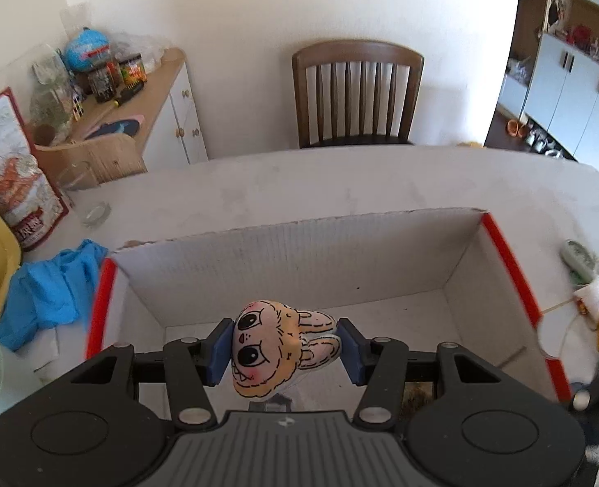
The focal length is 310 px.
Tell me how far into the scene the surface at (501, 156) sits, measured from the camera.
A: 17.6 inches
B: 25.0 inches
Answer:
A
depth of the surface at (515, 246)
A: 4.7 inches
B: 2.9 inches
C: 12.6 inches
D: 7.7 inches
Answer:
C
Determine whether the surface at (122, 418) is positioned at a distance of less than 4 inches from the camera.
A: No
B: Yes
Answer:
B
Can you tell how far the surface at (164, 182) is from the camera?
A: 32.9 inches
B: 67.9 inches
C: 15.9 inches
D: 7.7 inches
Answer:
C
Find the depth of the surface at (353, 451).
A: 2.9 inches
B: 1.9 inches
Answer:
B
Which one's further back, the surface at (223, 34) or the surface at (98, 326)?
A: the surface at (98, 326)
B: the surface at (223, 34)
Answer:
B
